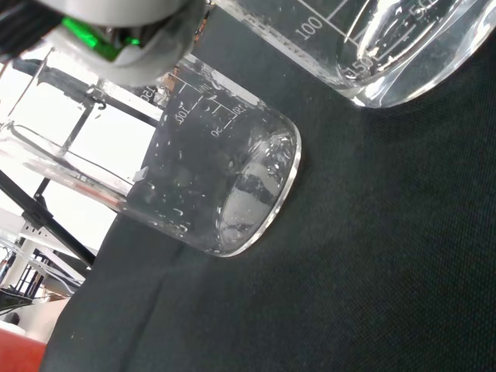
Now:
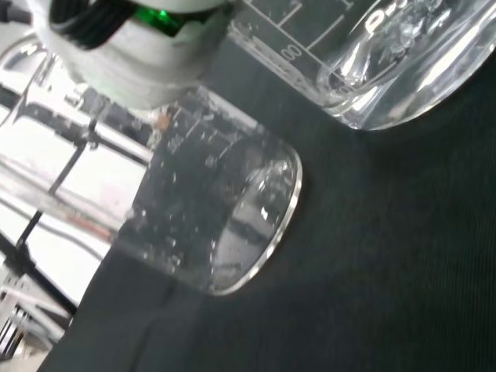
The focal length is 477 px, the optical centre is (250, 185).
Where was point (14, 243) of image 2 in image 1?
[31, 195]
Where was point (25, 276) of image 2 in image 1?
[43, 227]
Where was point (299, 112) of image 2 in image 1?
[303, 81]
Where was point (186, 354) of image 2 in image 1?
[193, 308]
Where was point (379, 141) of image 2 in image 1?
[374, 118]
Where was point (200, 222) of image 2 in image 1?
[206, 191]
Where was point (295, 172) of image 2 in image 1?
[294, 145]
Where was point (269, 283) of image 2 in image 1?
[269, 248]
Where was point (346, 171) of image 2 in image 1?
[343, 145]
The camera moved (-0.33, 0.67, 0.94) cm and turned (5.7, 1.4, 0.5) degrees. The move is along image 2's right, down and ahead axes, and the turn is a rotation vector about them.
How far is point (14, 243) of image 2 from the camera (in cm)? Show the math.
Match in image 1: (31, 195)
Lens distortion: small
With the camera's turn undone = (31, 195) rotated by (-5.7, -1.4, -0.5) degrees = (15, 245)
Disparity in y = 245 - 243 = 2 px, too small to triangulate
Estimated depth ≈ 56.0 cm
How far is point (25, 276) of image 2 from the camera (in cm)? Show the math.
Match in image 1: (43, 227)
Lens distortion: small
With the camera's turn undone = (43, 227) rotated by (-5.7, -1.4, -0.5) degrees = (27, 278)
Disparity in x = 27 - 25 = 2 px, too small to triangulate
Estimated depth ≈ 57.4 cm
